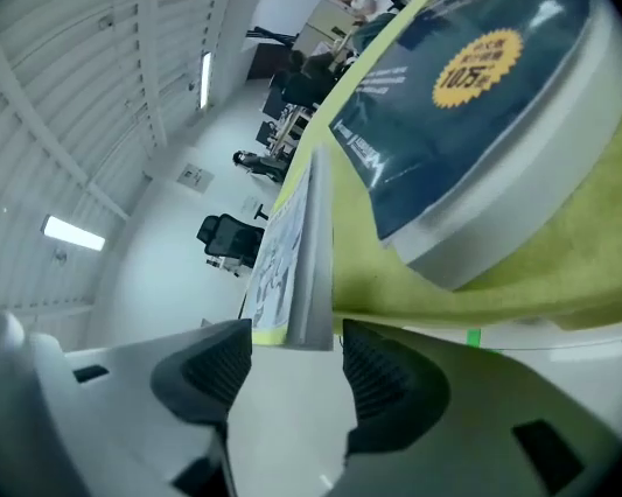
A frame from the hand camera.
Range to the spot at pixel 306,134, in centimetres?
about 48.5 centimetres
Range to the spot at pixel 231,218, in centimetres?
about 193.0 centimetres
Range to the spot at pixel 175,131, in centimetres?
about 272.7 centimetres
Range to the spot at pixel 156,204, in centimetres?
about 251.2 centimetres
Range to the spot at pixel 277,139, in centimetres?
about 274.2 centimetres
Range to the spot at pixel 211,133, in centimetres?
about 309.7 centimetres
